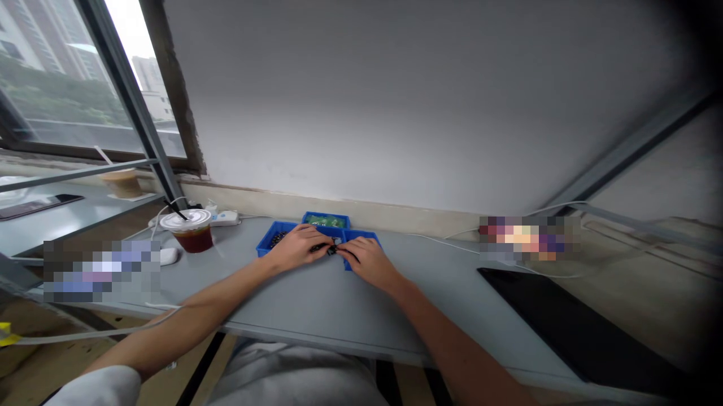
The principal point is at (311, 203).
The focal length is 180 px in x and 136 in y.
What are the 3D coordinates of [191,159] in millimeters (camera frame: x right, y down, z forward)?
(-383, -184, 569)

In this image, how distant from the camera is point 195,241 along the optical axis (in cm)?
44.0

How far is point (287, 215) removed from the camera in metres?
0.644

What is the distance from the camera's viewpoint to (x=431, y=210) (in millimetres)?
560

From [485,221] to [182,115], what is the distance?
948 millimetres

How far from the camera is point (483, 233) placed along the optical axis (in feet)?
1.723

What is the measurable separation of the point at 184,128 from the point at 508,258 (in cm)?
104.0

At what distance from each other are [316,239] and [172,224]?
32.5cm

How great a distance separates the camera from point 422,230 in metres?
0.609

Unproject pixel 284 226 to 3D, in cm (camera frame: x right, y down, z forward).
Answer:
(-8.3, 9.0, 54.0)

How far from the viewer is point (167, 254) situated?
43.3 centimetres

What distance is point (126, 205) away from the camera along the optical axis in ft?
1.935

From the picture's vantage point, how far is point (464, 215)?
0.566 metres

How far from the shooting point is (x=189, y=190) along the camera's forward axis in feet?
2.082

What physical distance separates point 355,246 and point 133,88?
2.310ft

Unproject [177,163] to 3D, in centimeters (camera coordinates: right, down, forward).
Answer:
(-43.7, -17.4, 58.0)

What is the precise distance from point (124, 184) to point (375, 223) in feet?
2.791
